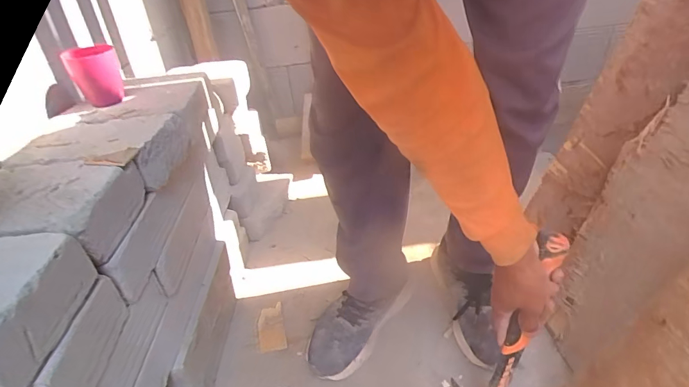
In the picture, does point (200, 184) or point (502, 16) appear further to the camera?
point (200, 184)

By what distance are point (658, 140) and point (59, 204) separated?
0.781 metres

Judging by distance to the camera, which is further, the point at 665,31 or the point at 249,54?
the point at 249,54

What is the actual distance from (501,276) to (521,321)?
0.070 metres

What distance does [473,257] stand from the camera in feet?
2.492

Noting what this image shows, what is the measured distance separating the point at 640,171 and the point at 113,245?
736 millimetres

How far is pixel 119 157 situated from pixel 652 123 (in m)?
0.752

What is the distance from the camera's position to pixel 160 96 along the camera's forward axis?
697mm

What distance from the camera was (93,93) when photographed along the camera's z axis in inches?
26.76

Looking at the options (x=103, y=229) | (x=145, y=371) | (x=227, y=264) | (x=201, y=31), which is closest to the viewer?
(x=103, y=229)

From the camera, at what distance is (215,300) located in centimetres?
76.0

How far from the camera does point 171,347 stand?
605mm

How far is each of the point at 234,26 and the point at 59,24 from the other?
60.3cm

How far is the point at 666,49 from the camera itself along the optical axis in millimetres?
600

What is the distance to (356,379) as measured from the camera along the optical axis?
2.363ft

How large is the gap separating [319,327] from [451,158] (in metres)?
0.481

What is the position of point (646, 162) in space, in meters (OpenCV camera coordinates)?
(0.443, -0.046, 0.589)

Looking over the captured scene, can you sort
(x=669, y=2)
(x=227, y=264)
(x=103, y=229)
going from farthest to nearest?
(x=227, y=264), (x=669, y=2), (x=103, y=229)

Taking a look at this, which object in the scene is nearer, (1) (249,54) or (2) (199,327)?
(2) (199,327)

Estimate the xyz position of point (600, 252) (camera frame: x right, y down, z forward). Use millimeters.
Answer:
(416, 97, 653)

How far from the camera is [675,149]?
1.805ft

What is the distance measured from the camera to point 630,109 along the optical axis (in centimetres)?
65.2

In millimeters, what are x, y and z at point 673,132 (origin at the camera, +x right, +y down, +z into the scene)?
(456, -84, 556)
